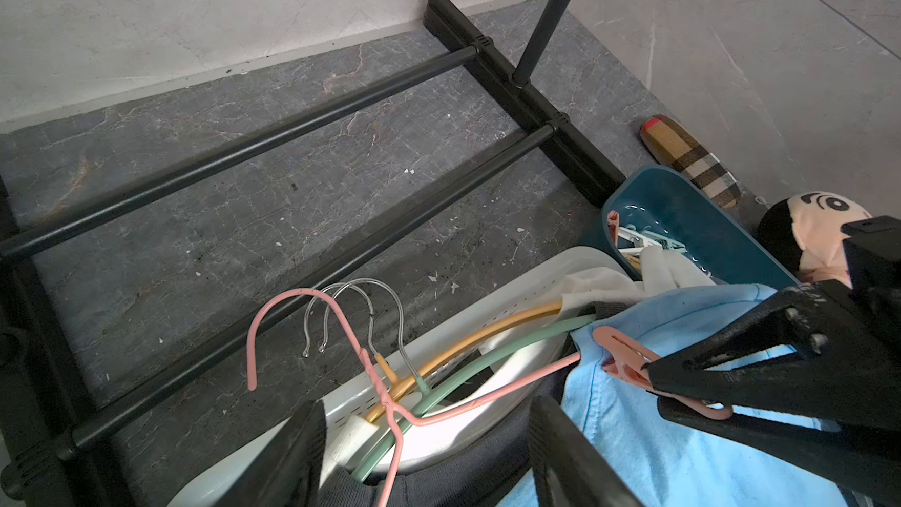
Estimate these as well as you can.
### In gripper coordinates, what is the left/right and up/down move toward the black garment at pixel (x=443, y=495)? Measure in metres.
right 0.009 m / down 0.123 m

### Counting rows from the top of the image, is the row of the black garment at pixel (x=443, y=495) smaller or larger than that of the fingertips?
larger

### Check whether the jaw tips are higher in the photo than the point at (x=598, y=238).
no

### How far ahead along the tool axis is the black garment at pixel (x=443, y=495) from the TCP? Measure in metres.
0.045 m

